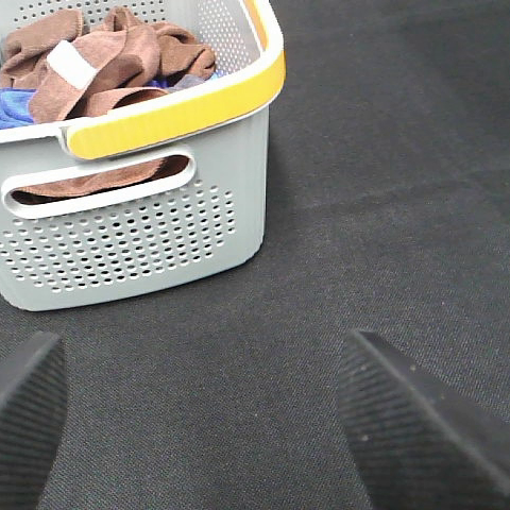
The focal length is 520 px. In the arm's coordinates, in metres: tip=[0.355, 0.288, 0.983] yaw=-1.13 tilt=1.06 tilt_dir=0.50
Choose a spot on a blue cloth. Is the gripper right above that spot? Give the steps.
Blue cloth: pixel (5, 105)
Going straight down, the gripper lands: below the picture
Gap right in the picture ≈ -0.199 m
Gap up in the picture ≈ 0.356 m
Picture right, in the arm's axes = (cos(yaw), sin(yaw)) = (cos(-1.13), sin(-1.13)) = (0.427, -0.904)
Picture up, in the arm's axes = (-sin(yaw), cos(yaw)) = (0.904, 0.427)
Move = gap right * picture right + gap up * picture up = -0.199 * (0.427, -0.904) + 0.356 * (0.904, 0.427) = (0.237, 0.332) m
Target = tip + move = (0.355, 0.288) + (0.237, 0.332) = (0.592, 0.620) m
Distance to move = sqrt(0.237^2 + 0.332^2) = 0.408 m
Lined up (within 0.02 m)? 0.408 >= 0.02, so no
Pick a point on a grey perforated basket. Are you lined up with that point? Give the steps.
Grey perforated basket: pixel (139, 230)
Going straight down, the gripper lands: below the picture
Gap right in the picture ≈ -0.059 m
Gap up in the picture ≈ 0.191 m
Picture right, in the arm's axes = (cos(yaw), sin(yaw)) = (cos(-1.13), sin(-1.13)) = (0.427, -0.904)
Picture up, in the arm's axes = (-sin(yaw), cos(yaw)) = (0.904, 0.427)
Move = gap right * picture right + gap up * picture up = -0.059 * (0.427, -0.904) + 0.191 * (0.904, 0.427) = (0.147, 0.135) m
Target = tip + move = (0.355, 0.288) + (0.147, 0.135) = (0.502, 0.423) m
Distance to move = sqrt(0.147^2 + 0.135^2) = 0.200 m
Lined up (within 0.02 m)? 0.200 >= 0.02, so no
